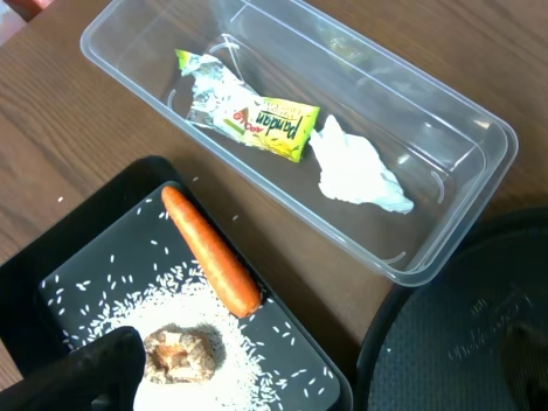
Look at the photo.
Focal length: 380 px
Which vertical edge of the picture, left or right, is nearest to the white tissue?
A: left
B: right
B: right
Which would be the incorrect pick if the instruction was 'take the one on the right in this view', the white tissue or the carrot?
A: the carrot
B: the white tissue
A: the carrot
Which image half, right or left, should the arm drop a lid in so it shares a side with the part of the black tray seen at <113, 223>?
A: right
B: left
B: left
